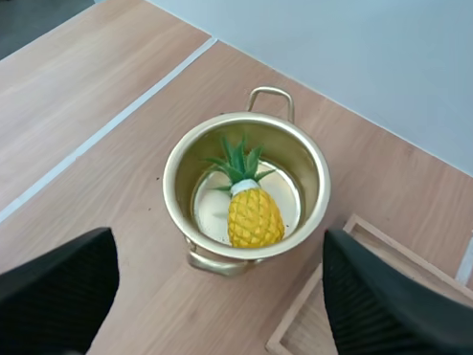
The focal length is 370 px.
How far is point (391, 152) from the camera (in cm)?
47.7
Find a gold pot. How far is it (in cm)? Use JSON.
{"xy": [301, 184], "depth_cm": 42.4}
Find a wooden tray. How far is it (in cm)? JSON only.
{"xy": [303, 341], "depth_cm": 34.3}
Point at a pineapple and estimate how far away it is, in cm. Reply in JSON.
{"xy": [254, 214], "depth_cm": 35.9}
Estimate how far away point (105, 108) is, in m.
0.499
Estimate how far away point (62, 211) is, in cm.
41.3
